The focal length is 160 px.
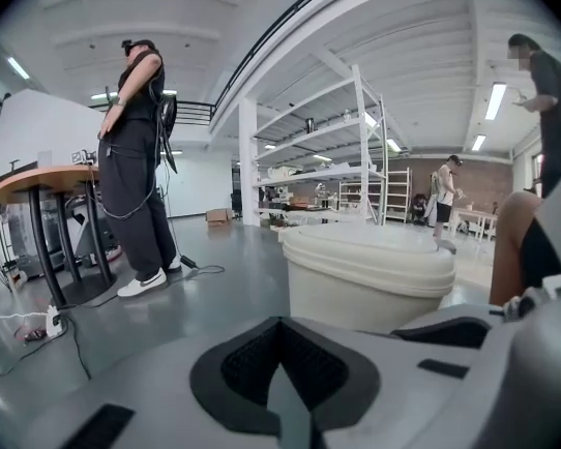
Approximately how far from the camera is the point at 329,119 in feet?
6.382

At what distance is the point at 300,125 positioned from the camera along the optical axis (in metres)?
2.175

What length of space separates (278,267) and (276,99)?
346.5 centimetres

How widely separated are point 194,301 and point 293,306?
0.648 m

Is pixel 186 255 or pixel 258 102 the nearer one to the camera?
pixel 186 255

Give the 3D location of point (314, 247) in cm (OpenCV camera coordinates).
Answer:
(5.0, 3.5, 22.9)

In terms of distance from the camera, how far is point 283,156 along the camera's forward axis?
241.3cm

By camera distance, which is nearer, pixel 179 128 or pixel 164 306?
pixel 164 306

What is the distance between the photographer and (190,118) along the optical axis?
3.826 meters

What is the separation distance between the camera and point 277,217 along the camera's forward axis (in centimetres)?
287.7

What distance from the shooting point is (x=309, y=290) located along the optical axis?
24.2 centimetres

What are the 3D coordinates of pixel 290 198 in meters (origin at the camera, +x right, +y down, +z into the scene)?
(0.149, -0.403, 2.372)

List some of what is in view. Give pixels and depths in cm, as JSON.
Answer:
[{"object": "bin", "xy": [368, 273], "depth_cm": 16.9}]

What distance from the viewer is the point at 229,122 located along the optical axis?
10.865 ft

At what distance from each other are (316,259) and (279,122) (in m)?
2.352

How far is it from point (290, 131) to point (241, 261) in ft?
7.250

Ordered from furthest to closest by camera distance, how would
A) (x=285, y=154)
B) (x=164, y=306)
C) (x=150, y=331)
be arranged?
(x=285, y=154), (x=164, y=306), (x=150, y=331)

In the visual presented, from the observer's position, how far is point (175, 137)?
3666 millimetres
